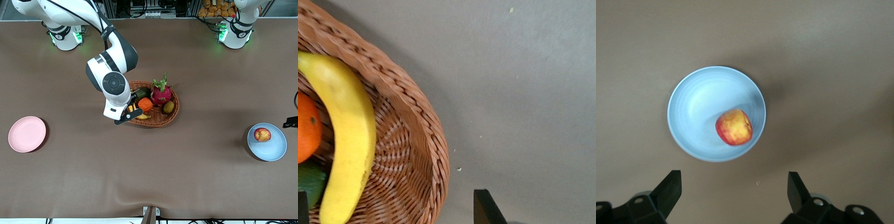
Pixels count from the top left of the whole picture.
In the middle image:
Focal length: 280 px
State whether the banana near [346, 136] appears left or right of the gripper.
left
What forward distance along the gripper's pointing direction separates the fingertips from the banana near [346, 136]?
8.8 cm
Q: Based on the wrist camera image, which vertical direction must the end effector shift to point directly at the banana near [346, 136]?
up
